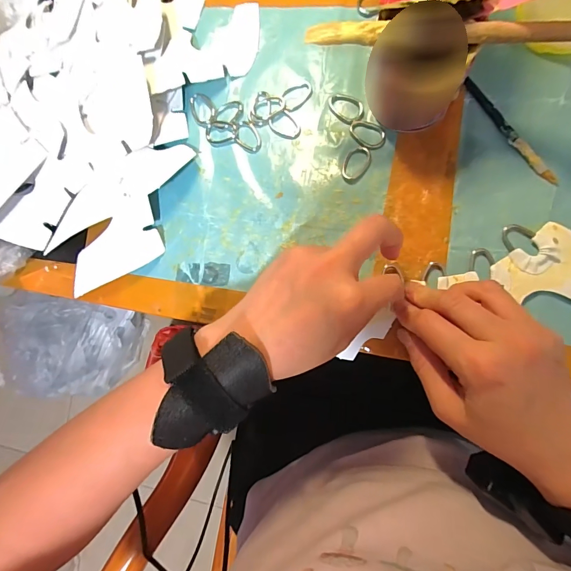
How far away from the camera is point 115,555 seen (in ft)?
1.16

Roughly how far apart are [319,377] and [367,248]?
25.8 centimetres

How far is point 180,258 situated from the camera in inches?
12.48

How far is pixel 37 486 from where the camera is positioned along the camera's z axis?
21.4cm

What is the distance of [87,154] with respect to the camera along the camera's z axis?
296mm

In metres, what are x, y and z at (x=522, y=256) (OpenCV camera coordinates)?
(0.173, -0.021, 0.265)

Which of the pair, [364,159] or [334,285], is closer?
[334,285]

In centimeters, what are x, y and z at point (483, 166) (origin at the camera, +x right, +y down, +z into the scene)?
(14.9, -8.9, 27.4)

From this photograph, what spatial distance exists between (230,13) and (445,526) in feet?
1.42

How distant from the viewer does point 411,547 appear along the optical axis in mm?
228

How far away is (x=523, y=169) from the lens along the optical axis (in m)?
0.27

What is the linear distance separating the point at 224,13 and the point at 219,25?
0.01 metres

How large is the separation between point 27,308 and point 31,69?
35.29 inches

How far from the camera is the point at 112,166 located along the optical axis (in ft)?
0.97

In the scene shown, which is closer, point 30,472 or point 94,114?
point 30,472

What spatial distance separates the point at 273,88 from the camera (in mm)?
305

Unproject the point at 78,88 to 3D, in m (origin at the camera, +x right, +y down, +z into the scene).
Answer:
(-0.163, -0.155, 0.287)

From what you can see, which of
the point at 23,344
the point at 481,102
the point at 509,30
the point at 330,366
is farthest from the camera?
the point at 23,344

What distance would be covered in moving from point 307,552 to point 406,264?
0.20m

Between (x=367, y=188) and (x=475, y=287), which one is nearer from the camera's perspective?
(x=475, y=287)

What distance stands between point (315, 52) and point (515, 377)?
0.926 ft

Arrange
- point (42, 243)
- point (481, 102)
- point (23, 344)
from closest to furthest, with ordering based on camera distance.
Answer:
1. point (481, 102)
2. point (42, 243)
3. point (23, 344)

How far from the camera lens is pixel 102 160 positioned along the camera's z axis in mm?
295
